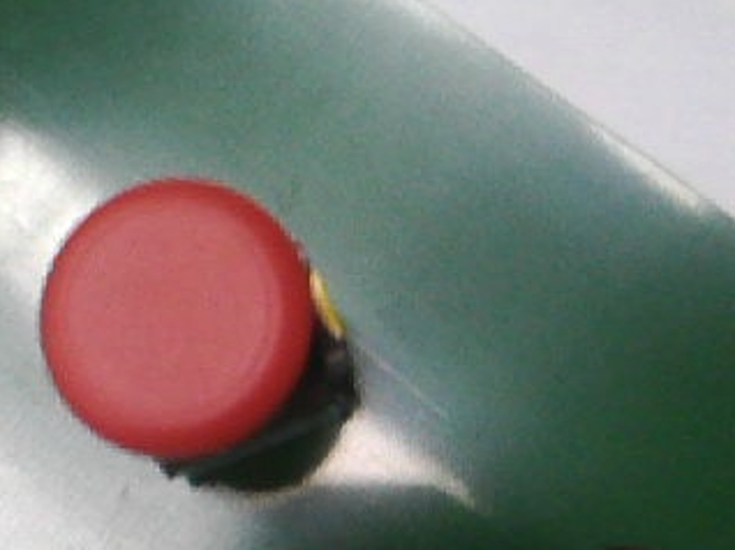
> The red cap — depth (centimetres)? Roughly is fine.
14 cm
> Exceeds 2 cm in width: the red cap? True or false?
True
